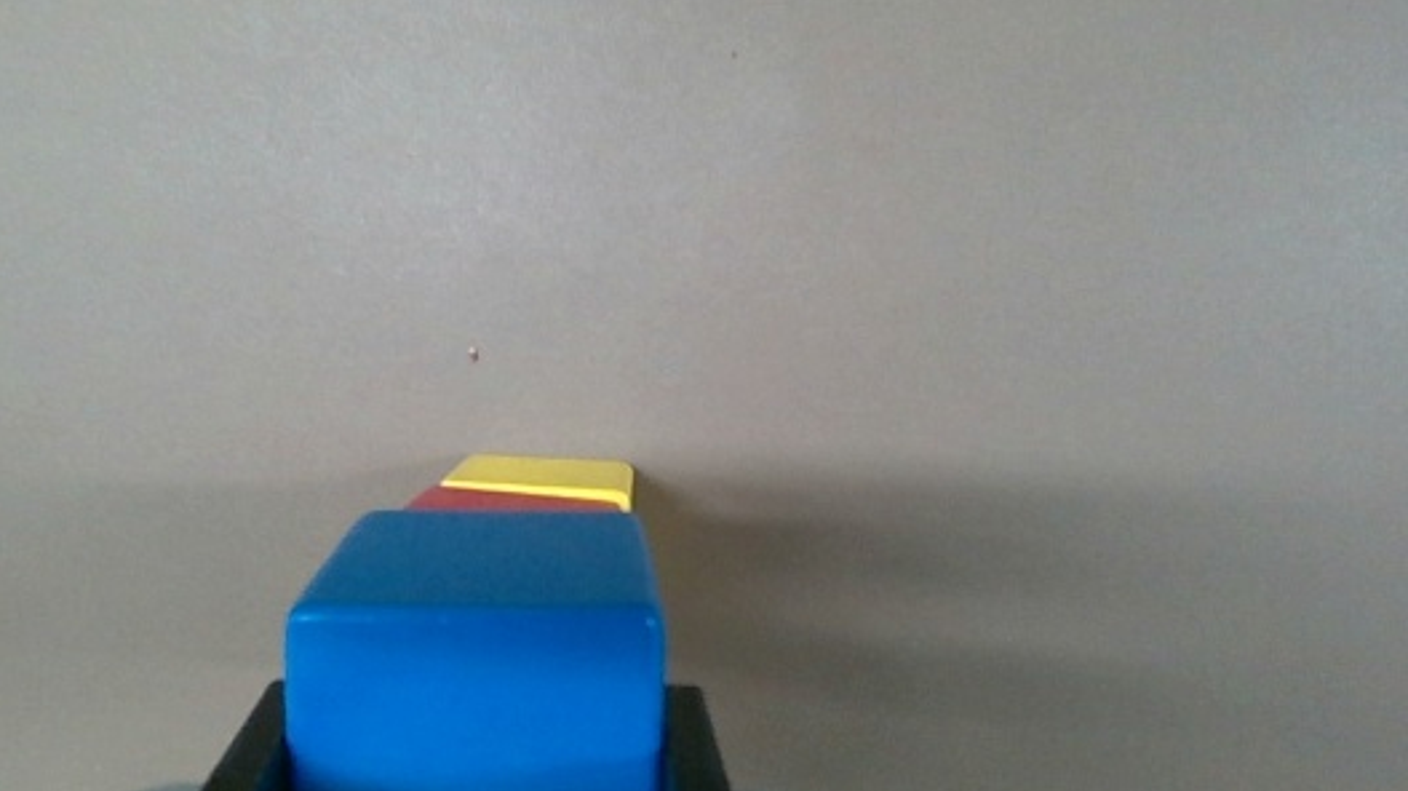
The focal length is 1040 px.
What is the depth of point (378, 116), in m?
0.306
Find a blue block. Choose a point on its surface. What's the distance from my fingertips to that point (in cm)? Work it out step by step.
Where the fingertips would meet: at (491, 744), depth: about 16.4 cm
Blue block: at (474, 656), depth: about 13.0 cm
Forward = object depth - fingertip depth = 13.0 - 16.4 = -3.4 cm
Right of the fingertips: about 0.0 cm
Down from the fingertips: about -2.3 cm
Total distance = sqrt(forward^2 + right^2 + down^2) = sqrt((-3.4)^2 + 0.0^2 + (-2.3)^2) = 4.1 cm
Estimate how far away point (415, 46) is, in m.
0.303
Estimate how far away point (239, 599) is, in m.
0.320
